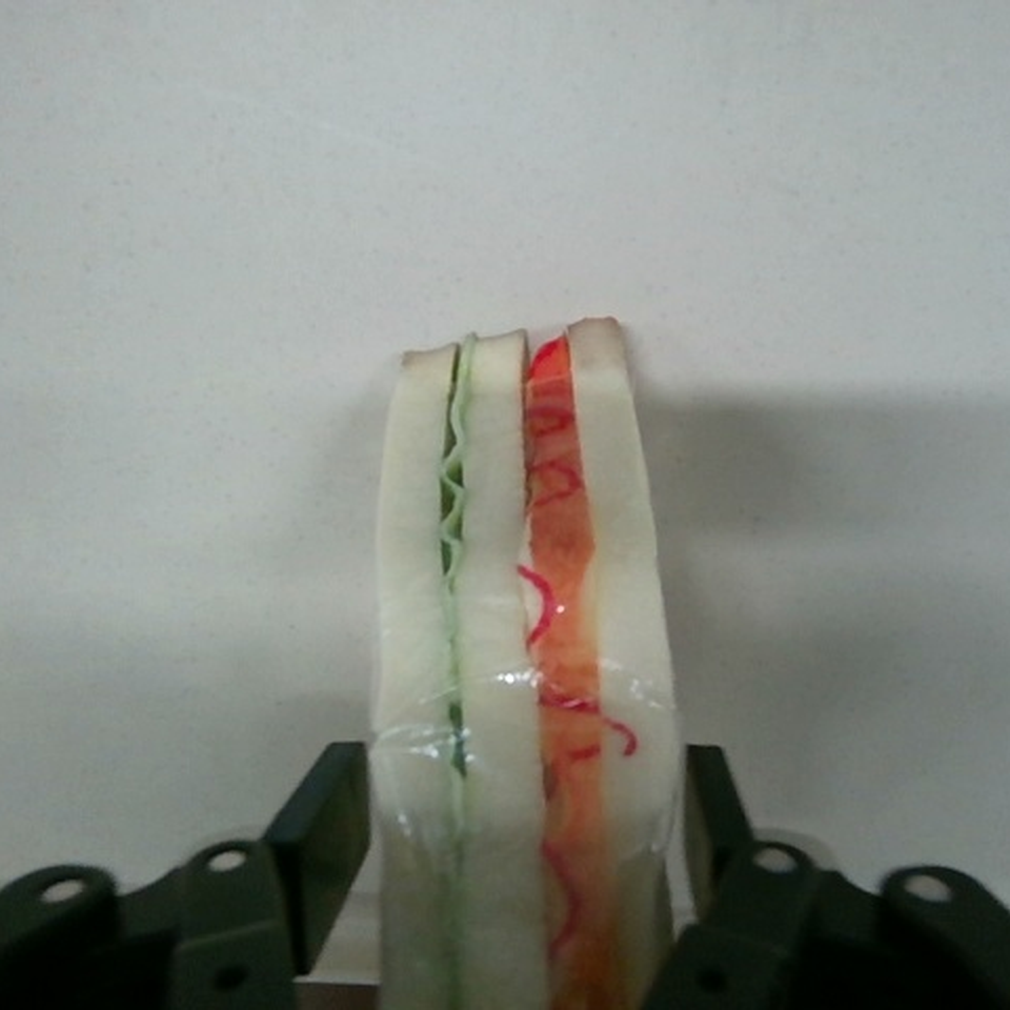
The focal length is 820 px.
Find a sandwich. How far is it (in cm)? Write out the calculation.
Pixel: (522, 611)
Endpoints: (379, 663), (670, 663)
Size in the image = 670 − 379 = 291 px
Physical size ≈ 4.5 cm
Depth = focal length × physical size ÷ size in the image = 820 × 4.5 ÷ 291 = 12.7 cm
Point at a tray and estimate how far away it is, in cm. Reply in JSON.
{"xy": [922, 253], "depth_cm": 16.8}
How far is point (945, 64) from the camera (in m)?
0.159
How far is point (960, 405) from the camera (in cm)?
17.7
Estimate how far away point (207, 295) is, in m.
0.169
